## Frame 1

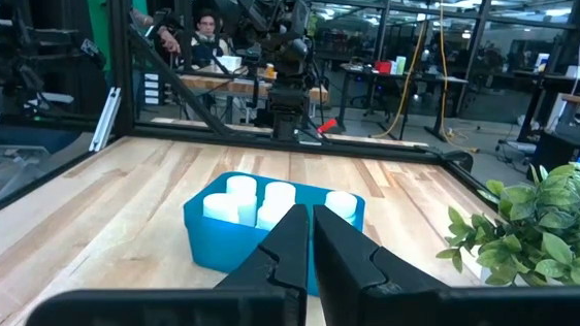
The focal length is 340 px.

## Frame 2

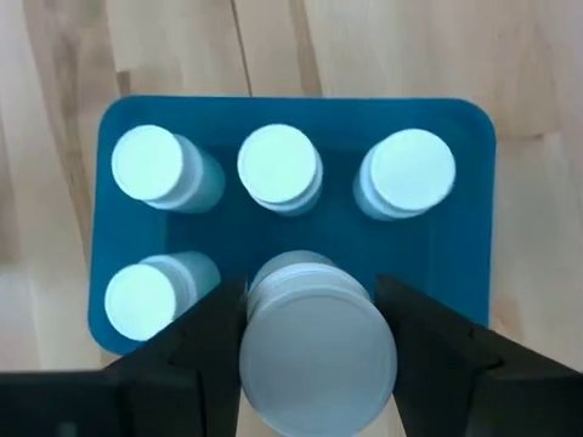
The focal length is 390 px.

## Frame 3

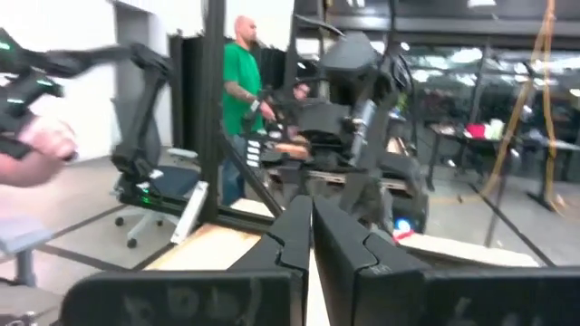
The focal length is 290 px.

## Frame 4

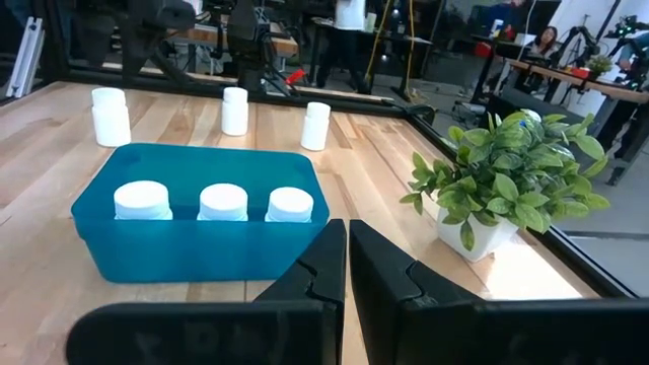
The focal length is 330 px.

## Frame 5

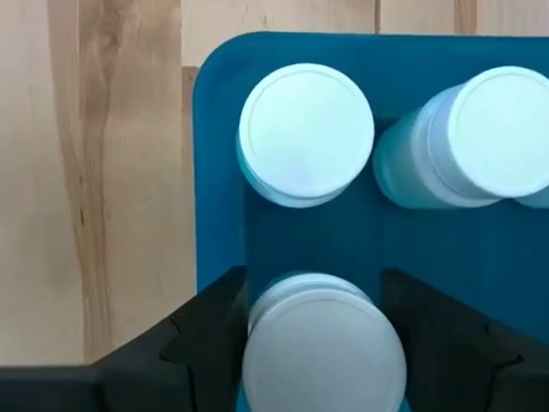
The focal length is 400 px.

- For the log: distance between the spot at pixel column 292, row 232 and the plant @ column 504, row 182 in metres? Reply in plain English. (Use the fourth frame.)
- I'd say 0.19 metres.
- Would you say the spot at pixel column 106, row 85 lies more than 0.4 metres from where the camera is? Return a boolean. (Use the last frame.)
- false
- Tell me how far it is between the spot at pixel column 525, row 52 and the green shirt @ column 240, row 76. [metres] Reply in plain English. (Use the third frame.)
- Around 3.60 metres.
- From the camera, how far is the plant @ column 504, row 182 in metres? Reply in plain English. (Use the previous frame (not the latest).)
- Depth: 0.28 metres.
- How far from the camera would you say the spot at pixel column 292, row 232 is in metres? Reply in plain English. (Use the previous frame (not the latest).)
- I'd estimate 0.25 metres.
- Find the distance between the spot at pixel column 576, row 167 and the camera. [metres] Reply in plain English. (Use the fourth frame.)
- Its depth is about 0.28 metres.
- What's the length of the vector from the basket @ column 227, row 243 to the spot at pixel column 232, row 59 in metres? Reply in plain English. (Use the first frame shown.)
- Roughly 1.81 metres.
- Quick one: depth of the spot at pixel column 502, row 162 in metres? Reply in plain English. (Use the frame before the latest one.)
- 0.29 metres from the camera.
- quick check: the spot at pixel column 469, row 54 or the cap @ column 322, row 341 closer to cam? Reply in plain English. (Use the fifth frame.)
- It's the cap @ column 322, row 341.
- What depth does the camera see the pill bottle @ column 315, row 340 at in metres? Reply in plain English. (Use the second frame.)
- I'd say 0.08 metres.
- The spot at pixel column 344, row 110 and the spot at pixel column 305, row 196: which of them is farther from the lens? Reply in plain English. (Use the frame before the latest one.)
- That would be the spot at pixel column 344, row 110.
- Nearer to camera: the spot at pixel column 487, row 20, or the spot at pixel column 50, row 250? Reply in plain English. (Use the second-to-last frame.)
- That would be the spot at pixel column 50, row 250.
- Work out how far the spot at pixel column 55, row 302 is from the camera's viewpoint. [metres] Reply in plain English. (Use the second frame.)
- The spot at pixel column 55, row 302 sits about 0.26 metres away.
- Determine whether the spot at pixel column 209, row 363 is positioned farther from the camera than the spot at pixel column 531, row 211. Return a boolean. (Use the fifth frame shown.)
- false
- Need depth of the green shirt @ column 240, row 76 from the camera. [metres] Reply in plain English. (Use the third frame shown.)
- I'd say 1.97 metres.
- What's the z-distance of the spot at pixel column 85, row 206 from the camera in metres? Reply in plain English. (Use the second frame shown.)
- Looks like 0.26 metres.
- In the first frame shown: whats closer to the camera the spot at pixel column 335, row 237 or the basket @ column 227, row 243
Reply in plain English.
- Should be the spot at pixel column 335, row 237.
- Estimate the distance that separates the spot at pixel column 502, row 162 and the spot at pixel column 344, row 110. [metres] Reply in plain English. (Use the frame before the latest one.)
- That's roughly 0.50 metres.
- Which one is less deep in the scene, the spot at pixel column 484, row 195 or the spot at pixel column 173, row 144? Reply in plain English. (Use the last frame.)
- The nearer one is the spot at pixel column 484, row 195.
